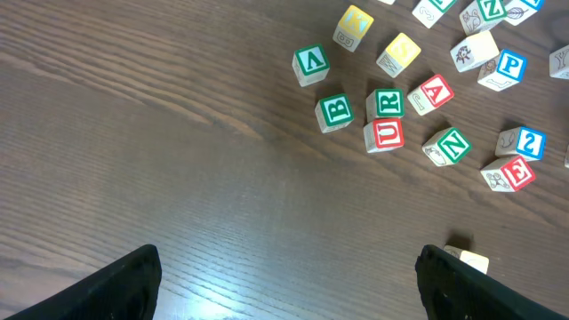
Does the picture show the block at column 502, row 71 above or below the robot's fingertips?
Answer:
above
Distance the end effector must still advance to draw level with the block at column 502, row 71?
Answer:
255 millimetres
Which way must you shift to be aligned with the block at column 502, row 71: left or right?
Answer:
right
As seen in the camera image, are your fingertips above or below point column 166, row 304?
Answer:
above
